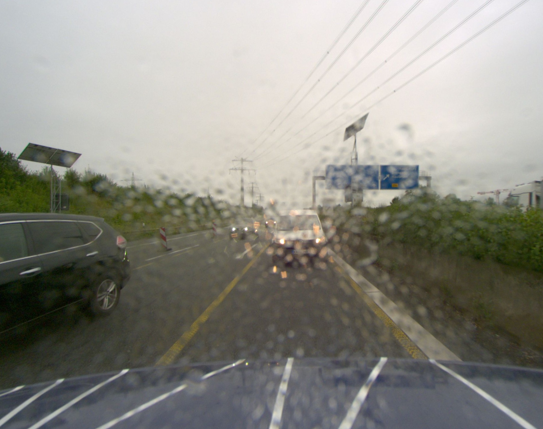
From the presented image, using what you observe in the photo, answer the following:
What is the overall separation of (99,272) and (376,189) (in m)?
47.0

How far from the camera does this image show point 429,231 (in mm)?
5649

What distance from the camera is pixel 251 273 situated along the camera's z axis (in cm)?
830

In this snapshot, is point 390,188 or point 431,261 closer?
point 431,261

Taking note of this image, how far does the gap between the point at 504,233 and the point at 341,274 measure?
4493 millimetres

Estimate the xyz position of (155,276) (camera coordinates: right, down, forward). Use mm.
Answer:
(-3361, 1840, 8382)

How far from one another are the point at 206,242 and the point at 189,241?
2547mm

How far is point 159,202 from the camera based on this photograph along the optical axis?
161 feet

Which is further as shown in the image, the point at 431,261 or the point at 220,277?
the point at 220,277

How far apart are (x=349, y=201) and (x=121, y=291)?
14.1m

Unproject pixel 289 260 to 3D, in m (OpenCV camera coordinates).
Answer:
(0.58, 1.37, 8.27)

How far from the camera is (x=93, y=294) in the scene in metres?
4.33

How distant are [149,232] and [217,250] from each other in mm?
13581

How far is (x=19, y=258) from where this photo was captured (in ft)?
11.6

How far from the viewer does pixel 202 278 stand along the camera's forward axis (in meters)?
7.85

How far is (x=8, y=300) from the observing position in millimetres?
3090

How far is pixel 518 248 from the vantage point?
10.5 ft

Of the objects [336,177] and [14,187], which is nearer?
[14,187]

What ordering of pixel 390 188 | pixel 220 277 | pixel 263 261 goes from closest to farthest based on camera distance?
pixel 220 277 → pixel 263 261 → pixel 390 188

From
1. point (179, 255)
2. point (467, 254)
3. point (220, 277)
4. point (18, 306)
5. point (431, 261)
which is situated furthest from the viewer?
point (179, 255)

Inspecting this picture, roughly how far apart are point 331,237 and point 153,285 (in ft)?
34.7

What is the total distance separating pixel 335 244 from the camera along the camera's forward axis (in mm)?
15113

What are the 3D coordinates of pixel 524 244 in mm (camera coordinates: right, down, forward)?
(3082, 357, 3104)
